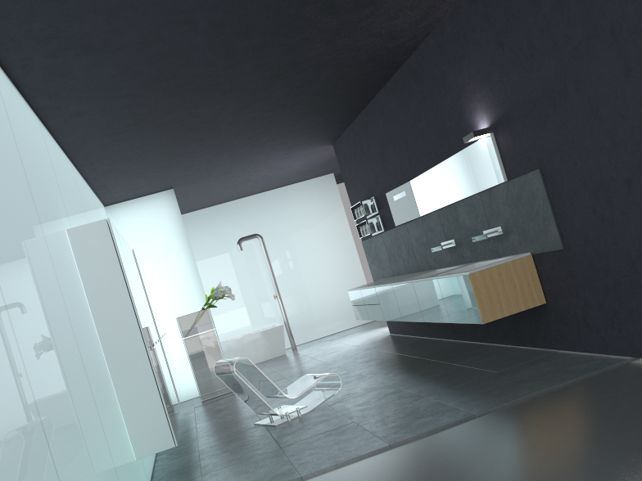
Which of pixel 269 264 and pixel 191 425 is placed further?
pixel 269 264

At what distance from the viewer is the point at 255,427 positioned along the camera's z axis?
27.6 feet

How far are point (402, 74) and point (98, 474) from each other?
6.73 m

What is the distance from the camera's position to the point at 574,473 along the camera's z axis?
4.12 metres

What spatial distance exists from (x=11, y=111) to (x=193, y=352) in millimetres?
7315

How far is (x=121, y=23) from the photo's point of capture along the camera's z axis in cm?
565

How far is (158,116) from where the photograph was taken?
8.47m

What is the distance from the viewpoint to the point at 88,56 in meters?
6.09

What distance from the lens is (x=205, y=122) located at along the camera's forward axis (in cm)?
938

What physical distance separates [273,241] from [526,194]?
1065cm

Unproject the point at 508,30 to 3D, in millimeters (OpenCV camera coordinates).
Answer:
(1742, -1951, 6841)

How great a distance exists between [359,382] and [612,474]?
5.58 m

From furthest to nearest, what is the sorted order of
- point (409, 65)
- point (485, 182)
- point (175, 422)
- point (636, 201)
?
1. point (409, 65)
2. point (485, 182)
3. point (175, 422)
4. point (636, 201)

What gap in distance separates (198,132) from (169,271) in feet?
13.3

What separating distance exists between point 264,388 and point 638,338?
166 inches

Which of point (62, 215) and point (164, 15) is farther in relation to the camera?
point (62, 215)

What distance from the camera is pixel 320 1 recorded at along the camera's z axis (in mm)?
6443

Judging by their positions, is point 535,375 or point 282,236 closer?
point 535,375

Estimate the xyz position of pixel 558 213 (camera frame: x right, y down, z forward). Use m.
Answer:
(2.24, -0.26, 6.86)

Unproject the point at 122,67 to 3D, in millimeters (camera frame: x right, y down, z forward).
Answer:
(-1775, -1545, 6576)

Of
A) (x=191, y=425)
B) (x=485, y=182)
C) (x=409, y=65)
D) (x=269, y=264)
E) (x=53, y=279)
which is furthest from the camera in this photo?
(x=269, y=264)

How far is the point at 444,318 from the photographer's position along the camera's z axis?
845 cm

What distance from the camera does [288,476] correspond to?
5.83m
